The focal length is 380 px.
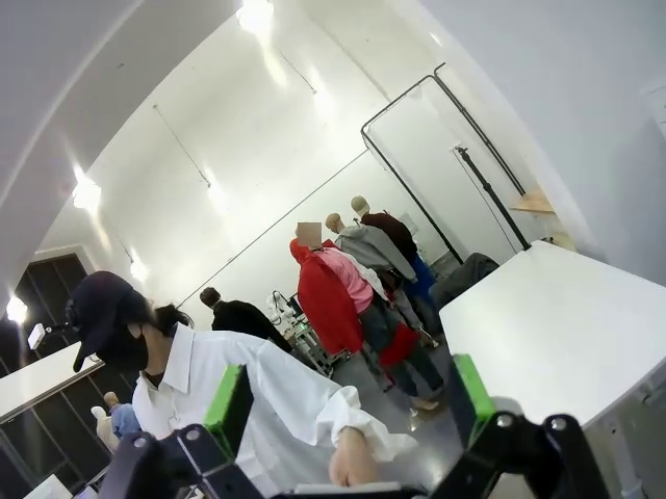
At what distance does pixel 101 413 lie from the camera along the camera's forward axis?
443.3 cm

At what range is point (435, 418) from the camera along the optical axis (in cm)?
232.2

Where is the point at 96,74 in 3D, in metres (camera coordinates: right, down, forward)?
(-1.376, -1.067, 1.682)

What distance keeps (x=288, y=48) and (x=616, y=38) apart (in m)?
4.79

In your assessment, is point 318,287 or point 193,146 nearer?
point 318,287

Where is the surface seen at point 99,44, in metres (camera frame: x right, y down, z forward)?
(-1.236, -1.130, 1.472)

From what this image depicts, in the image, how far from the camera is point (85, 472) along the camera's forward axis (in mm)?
4635

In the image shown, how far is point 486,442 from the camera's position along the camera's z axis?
8.7 centimetres

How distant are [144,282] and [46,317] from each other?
2200 millimetres

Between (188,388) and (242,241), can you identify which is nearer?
(188,388)

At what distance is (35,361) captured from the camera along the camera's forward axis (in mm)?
4907

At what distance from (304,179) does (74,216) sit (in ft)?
14.29

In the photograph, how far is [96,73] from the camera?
5.497 ft

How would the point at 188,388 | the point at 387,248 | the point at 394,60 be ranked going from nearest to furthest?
the point at 188,388, the point at 387,248, the point at 394,60

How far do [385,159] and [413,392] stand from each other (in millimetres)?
2245

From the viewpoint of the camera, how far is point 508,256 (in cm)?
355.6

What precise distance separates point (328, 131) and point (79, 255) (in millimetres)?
5312

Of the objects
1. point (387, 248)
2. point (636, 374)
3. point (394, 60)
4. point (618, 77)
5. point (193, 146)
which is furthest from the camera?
point (193, 146)

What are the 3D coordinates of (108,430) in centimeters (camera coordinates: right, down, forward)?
(-331.6, 256.2, 442.1)

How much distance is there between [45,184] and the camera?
2.03m

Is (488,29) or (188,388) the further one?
(488,29)

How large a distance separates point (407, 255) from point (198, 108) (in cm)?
391.0

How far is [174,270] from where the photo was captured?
18.552 ft
